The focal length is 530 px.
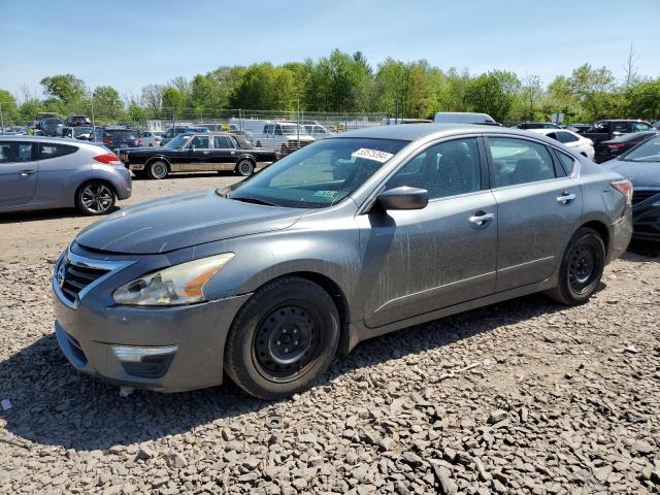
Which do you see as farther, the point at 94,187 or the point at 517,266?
the point at 94,187

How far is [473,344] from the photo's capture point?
13.1ft

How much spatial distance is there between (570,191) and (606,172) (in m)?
0.76

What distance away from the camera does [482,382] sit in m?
3.44

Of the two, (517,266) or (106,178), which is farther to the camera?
(106,178)

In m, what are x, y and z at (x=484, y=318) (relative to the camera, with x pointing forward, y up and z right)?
(4.55, -0.60, 1.31)

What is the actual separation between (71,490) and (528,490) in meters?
2.09

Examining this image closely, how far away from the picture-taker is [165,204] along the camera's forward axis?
3773mm

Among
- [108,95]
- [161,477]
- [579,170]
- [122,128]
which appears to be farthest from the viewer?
[108,95]

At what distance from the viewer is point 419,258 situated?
11.6ft

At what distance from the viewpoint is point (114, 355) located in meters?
2.80

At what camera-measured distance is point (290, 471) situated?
257 centimetres

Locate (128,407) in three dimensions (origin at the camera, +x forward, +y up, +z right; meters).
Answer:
(3.13, -0.94, -1.18)

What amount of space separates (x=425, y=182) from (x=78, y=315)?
2.35 metres

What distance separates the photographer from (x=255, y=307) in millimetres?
2908

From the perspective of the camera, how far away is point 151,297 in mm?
2750

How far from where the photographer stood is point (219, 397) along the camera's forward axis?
3.24 meters

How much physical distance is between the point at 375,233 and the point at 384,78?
257 feet

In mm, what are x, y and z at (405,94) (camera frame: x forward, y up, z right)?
(75875, 21741, 10761)

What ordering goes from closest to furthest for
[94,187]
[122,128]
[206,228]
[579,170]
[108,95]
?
[206,228] < [579,170] < [94,187] < [122,128] < [108,95]

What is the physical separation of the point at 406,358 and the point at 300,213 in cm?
132

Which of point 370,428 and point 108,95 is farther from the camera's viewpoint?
point 108,95

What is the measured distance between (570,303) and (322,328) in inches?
105
